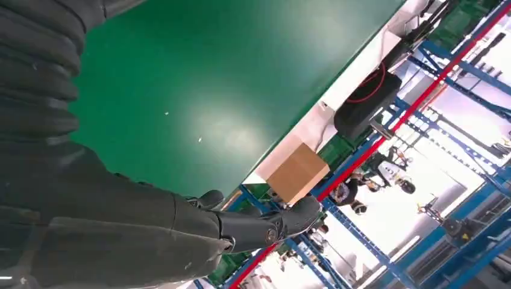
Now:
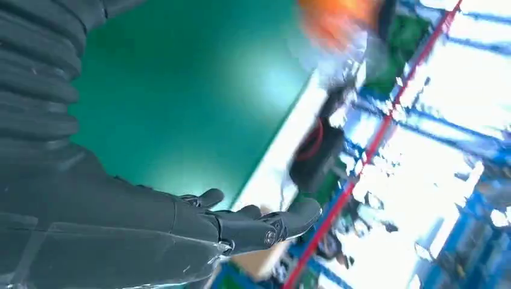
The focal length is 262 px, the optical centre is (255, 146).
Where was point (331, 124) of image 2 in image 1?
[391, 73]
